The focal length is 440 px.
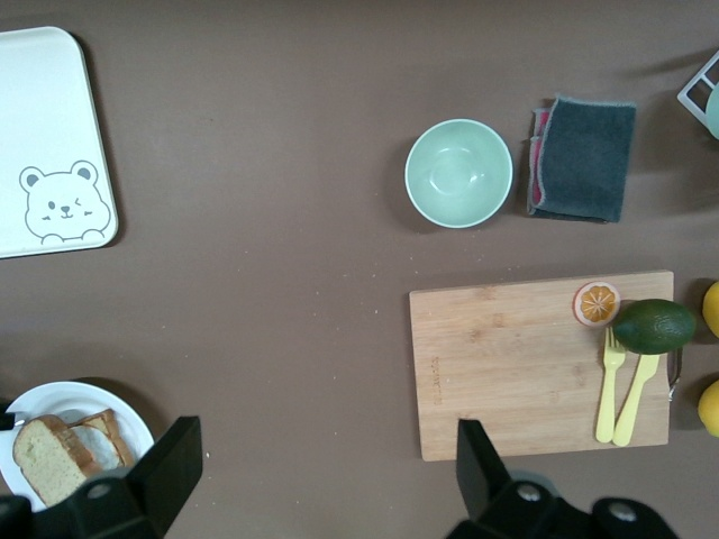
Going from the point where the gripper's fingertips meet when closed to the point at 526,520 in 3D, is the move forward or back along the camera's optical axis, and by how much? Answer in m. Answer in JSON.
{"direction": "back", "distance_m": 0.069}

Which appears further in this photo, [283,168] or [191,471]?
[283,168]

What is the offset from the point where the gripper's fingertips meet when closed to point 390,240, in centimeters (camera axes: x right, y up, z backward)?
(4.7, 9.8, -39.0)

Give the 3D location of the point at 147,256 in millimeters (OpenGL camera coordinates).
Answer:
(-283, 20, -571)

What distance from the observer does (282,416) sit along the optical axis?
1.978 feet

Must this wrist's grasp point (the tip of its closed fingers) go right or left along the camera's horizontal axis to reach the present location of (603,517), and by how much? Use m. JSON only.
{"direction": "right", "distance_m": 0.064}

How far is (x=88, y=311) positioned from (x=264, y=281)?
0.251 meters

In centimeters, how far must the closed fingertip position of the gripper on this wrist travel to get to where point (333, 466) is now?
50.0

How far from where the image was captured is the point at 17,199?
0.561m

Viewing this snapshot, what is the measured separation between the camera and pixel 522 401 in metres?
0.569

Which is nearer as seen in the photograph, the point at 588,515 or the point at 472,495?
the point at 588,515

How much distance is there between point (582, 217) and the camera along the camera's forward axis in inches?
20.69

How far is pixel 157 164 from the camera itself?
0.549m

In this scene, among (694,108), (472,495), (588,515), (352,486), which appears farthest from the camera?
(352,486)

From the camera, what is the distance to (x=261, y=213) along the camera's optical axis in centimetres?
55.5

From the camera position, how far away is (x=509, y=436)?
579mm

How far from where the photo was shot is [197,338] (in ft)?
1.930

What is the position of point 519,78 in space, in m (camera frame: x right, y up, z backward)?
(0.187, 0.230, -0.512)

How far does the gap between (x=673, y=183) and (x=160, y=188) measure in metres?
0.639

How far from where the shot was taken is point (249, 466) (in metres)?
0.619

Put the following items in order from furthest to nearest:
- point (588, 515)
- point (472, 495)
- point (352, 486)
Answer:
1. point (352, 486)
2. point (472, 495)
3. point (588, 515)

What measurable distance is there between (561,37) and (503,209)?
207mm

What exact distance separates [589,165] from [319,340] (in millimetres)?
397

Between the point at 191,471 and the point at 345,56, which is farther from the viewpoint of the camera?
the point at 345,56

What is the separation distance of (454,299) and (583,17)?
0.362 m

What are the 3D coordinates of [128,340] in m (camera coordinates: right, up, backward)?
(-0.321, -0.096, -0.594)

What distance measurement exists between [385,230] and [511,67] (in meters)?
0.243
